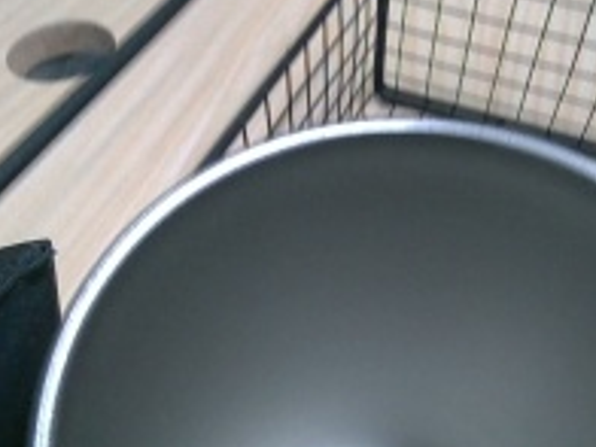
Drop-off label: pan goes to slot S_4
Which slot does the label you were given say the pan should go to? Slot S_4
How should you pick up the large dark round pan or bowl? Grip its rim firmly and keep it level.
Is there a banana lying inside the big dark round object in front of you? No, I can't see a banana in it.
Would the point located at (59, 47) be farther from the viewpoint than pixel (226, 360)? Write 1 for yes and 0 for no. 1
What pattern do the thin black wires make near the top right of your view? A crisscrossing grid
I need to know if pixel (272, 147) is closer than 40 millimeters to the camera. Write 1 for yes and 0 for no. 0
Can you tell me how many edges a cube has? A cube has twelve edges.
Guess how far pixel (187, 34) is from the lens. (Unit: mm) 321
